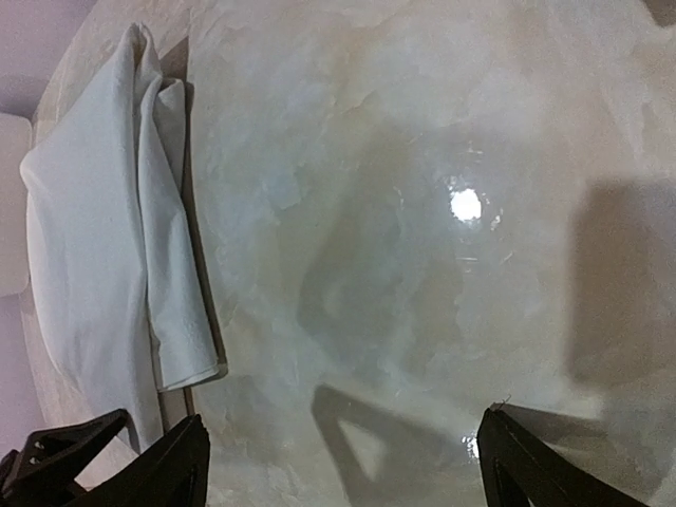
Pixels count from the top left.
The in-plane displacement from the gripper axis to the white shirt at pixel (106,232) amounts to 5.2in to the left and 1.0in up.
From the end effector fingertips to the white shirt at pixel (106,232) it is 6.6in.
